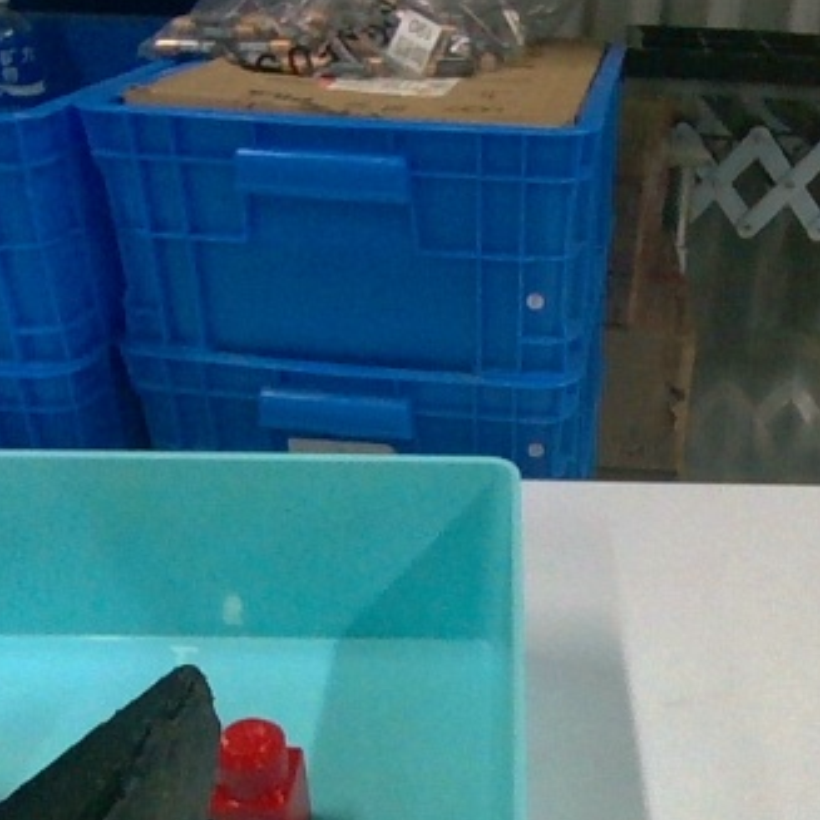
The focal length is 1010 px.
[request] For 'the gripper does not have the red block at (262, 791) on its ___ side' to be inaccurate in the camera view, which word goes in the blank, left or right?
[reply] left
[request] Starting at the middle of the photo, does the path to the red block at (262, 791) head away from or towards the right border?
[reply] away from
